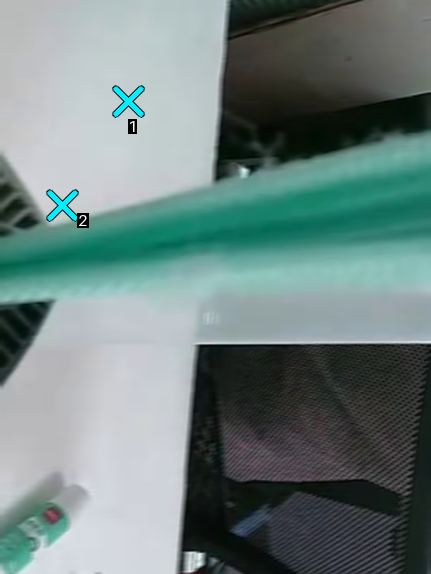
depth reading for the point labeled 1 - 15.9 inches
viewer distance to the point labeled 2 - 13.9 inches
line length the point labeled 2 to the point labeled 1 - 3.7 inches
